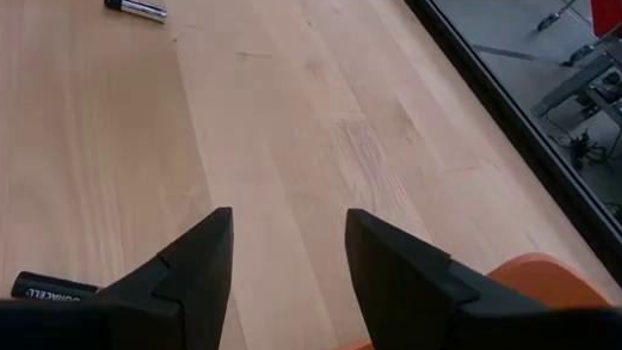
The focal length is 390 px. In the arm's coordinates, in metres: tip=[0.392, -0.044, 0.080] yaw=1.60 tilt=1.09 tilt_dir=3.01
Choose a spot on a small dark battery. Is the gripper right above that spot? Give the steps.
Small dark battery: pixel (54, 287)
Going straight down, the gripper lands at: (225, 310)
Error right in the image ~ -0.069 m
Error up in the image ~ -0.001 m
Image right, in the arm's axes = (cos(yaw), sin(yaw)) = (cos(1.60), sin(1.60)) = (-0.029, 1.000)
Image up, in the arm's axes = (-sin(yaw), cos(yaw)) = (-1.000, -0.029)
Move = error right * image right + error up * image up = -0.069 * (-0.029, 1.000) + (-0.001) * (-1.000, -0.029) = (0.003, -0.069) m
New position = tip + move = (0.392, -0.044) + (0.003, -0.069) = (0.395, -0.113) m
Distance to move = sqrt(0.003**2 + (-0.069)**2) = 0.069 m
Lined up (within 0.02 m)? 0.069 >= 0.02, so no
